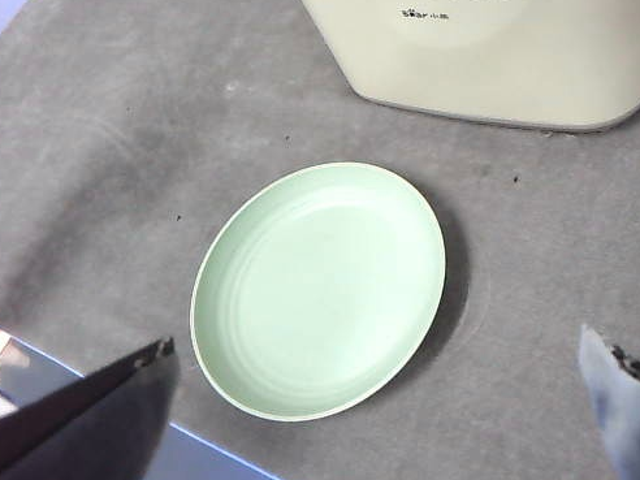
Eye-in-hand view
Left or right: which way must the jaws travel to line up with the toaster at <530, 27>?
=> Right.
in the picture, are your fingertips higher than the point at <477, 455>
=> Yes.
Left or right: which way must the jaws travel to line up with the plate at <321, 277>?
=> Left.
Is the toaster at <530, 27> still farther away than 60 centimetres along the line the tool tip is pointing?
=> No.
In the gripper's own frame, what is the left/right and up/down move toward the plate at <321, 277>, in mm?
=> Left 48 millimetres, then down 113 millimetres.
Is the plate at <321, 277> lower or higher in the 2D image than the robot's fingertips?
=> Higher.
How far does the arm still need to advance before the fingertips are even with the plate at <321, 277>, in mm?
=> Approximately 284 millimetres.
